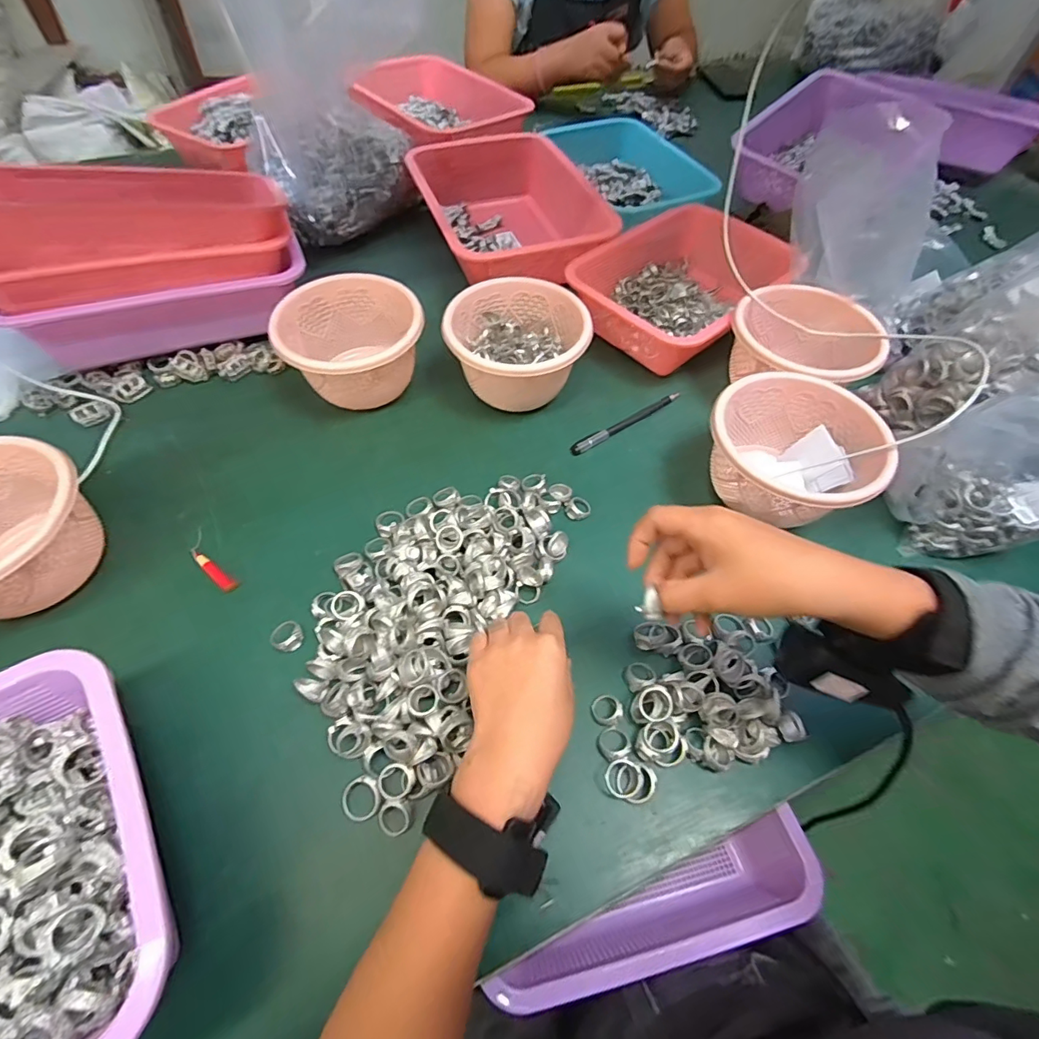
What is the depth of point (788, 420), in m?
0.404
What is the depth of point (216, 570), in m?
0.423
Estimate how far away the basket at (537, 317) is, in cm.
52.5
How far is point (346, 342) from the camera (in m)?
0.482
